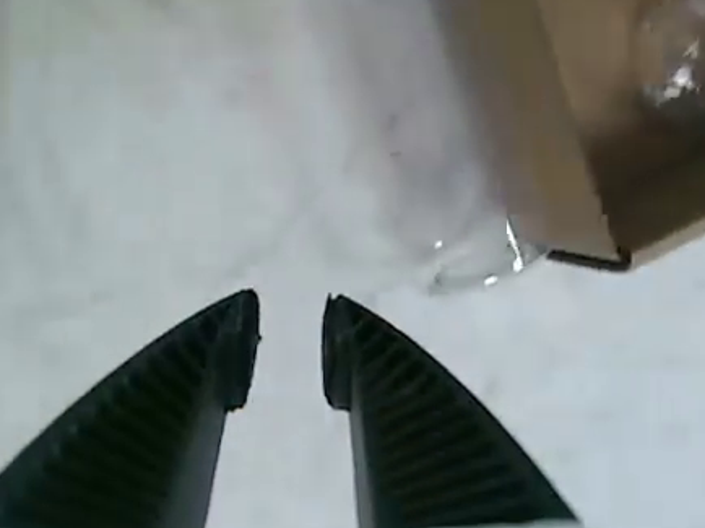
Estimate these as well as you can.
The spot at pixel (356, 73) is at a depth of 23 cm.
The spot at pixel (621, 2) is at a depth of 26 cm.
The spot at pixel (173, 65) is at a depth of 21 cm.
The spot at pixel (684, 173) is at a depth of 25 cm.
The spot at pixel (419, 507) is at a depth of 9 cm.
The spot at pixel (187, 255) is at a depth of 21 cm.
